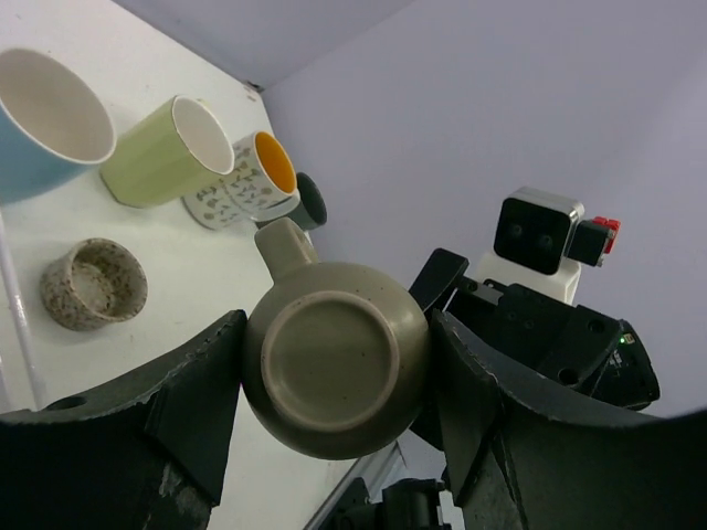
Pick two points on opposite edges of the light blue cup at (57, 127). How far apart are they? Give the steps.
Actual size ~ 8.6 cm
Edges: (57, 62), (57, 186)
Apparent size = 186 - 62 = 124 px
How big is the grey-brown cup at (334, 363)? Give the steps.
Actual size ~ 5.6 cm
Edges: (325, 457), (345, 263)
Apparent size = sqrt((345 - 325)**2 + (457 - 263)**2) = 195 px
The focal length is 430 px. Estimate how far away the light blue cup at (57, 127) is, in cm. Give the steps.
Distance = focal length * actual size / apparent size = 430 * 8.6 / 124 = 29.8 cm
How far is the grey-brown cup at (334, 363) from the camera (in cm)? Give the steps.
Distance = focal length * actual size / apparent size = 430 * 5.6 / 195 = 12.3 cm
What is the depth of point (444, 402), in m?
0.128
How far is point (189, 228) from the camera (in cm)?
52.1
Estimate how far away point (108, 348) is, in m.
0.367
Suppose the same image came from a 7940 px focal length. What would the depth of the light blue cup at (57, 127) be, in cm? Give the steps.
Distance = focal length * actual size / apparent size = 7940 * 8.6 / 124 = 550.7 cm
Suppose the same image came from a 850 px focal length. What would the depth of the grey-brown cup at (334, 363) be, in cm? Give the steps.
Distance = focal length * actual size / apparent size = 850 * 5.6 / 195 = 24.4 cm
